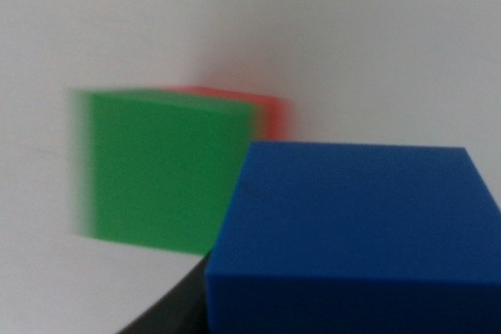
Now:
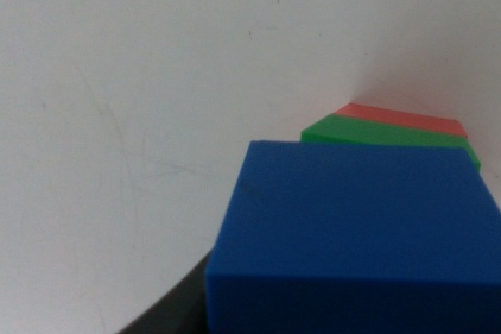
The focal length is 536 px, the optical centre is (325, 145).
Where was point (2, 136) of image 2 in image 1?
out of view
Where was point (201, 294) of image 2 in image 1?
on the gripper
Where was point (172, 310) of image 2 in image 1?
on the gripper
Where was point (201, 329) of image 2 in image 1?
on the gripper
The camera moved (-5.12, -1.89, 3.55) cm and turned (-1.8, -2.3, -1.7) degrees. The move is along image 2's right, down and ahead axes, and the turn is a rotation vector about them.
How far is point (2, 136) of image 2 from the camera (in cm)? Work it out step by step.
Match in image 1: out of view, so can't triangulate
Depth by eye ≈ 28.3 cm
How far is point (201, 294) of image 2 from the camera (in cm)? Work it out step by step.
Match in image 1: it moves with the camera, so can't triangulate
Depth by eye ≈ 9.3 cm
